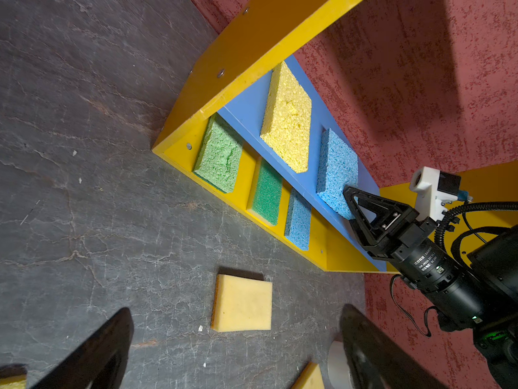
In the camera's view, which direction should the gripper travel to reach the shelved blue sponge at 337,174, right or left? Right
Pulling the shelved blue sponge at 337,174 to centre it in the picture: is the leading edge its right or left side? Left
